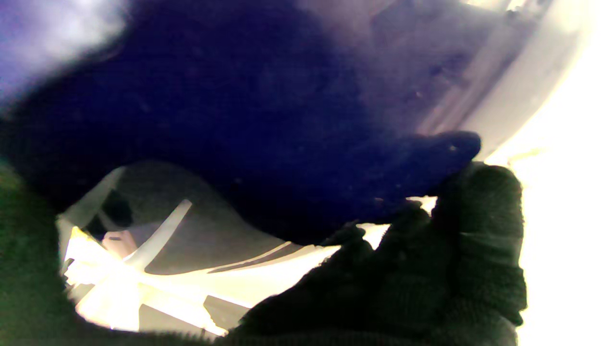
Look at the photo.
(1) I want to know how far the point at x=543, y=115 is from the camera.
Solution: approx. 9.8 centimeters
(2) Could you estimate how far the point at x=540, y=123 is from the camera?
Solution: approx. 10.1 centimeters
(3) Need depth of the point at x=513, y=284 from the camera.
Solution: approx. 8.2 centimeters
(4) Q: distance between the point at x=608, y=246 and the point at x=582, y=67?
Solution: approx. 10.9 centimeters
